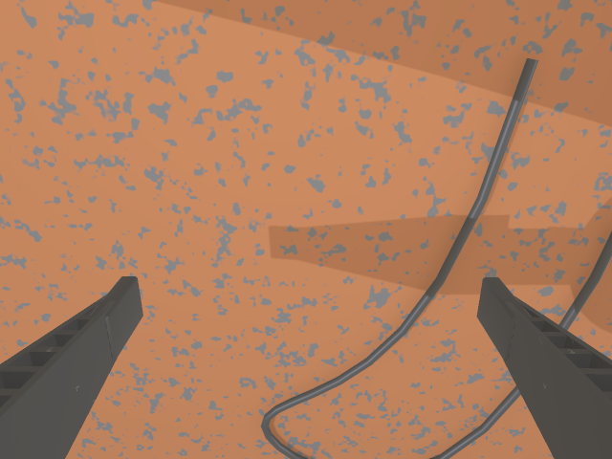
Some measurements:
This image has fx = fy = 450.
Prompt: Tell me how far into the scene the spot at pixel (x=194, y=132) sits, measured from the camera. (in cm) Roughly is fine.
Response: 15 centimetres

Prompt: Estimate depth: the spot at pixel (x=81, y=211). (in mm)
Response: 163 millimetres

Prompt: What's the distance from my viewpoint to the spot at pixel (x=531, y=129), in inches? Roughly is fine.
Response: 6 inches

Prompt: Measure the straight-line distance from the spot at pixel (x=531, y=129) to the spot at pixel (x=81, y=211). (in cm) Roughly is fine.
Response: 16 centimetres

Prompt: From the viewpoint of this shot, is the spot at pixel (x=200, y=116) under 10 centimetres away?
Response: no

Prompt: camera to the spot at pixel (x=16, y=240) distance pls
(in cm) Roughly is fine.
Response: 17 centimetres

